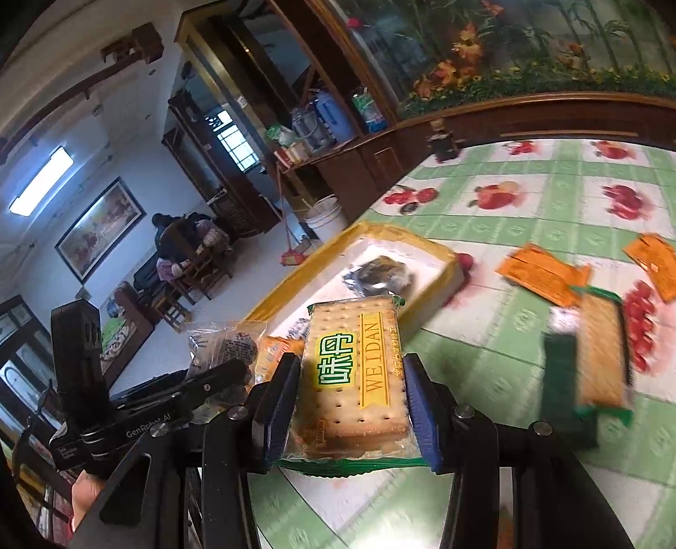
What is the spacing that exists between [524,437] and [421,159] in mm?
1517

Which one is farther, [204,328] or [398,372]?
[204,328]

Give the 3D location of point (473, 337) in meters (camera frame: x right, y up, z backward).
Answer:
(0.117, -0.054, -0.216)

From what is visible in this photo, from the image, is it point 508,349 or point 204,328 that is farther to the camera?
point 204,328

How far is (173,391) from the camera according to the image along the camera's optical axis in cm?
14.4

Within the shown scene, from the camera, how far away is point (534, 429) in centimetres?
5.7

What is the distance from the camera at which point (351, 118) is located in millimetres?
1435

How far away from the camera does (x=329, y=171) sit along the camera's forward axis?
169.5cm

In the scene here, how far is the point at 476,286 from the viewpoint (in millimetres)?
255

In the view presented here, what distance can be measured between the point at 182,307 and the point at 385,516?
11.712 ft

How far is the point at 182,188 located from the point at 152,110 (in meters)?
1.610

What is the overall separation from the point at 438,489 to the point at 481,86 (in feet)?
4.451

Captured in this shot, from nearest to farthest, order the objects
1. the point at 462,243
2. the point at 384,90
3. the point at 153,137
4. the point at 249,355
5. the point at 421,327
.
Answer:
the point at 249,355 → the point at 421,327 → the point at 462,243 → the point at 384,90 → the point at 153,137

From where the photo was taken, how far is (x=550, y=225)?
25.0 cm

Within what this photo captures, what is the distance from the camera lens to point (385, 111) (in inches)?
50.23

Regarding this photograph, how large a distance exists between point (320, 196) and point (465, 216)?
6.473 feet

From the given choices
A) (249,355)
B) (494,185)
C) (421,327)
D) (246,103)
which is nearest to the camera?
(249,355)

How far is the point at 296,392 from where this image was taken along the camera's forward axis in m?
0.099

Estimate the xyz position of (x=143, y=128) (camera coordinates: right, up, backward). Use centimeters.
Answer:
(-338.0, 256.5, -341.2)

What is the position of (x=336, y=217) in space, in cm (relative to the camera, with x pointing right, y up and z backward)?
(-1.1, 41.8, -199.3)

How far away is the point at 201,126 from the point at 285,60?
5.069 feet

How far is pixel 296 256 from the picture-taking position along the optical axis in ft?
7.899

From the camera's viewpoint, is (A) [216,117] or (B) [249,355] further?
(A) [216,117]
